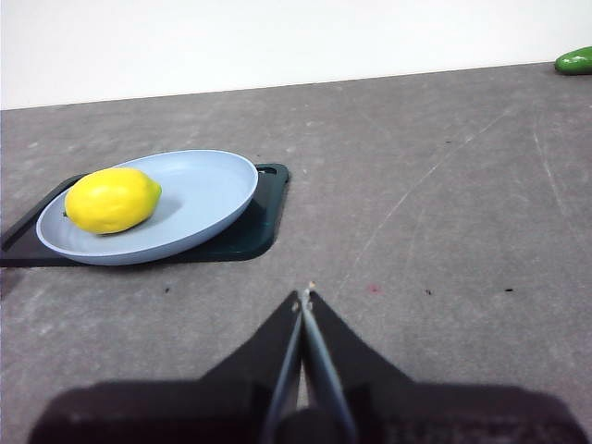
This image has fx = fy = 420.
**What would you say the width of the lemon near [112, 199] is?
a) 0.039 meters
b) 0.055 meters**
b

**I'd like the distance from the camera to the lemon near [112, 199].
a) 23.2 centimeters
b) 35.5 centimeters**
b

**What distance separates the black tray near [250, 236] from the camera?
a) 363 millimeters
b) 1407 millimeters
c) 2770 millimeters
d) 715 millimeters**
a

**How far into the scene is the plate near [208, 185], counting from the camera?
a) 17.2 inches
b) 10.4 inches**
a

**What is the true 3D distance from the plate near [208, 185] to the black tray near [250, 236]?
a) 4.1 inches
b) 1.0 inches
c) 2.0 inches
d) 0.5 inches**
a

